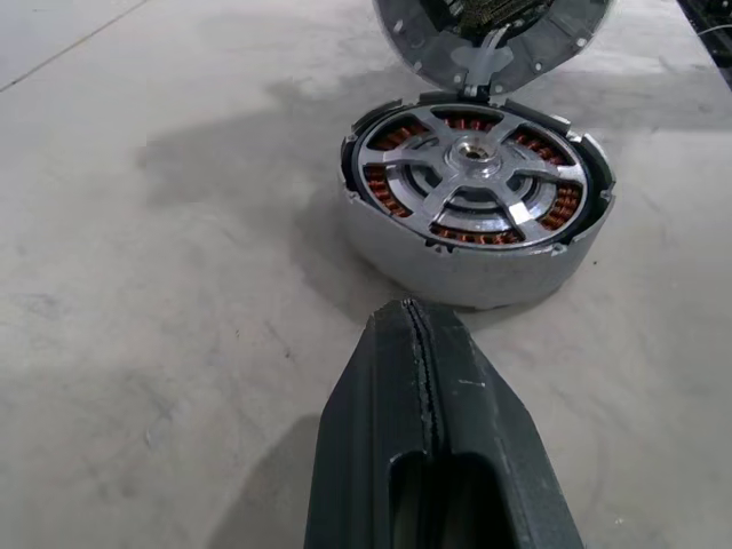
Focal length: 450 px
Can the camera see the silver spoked rotor right now?
yes
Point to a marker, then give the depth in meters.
No marker in view, so I can't say.
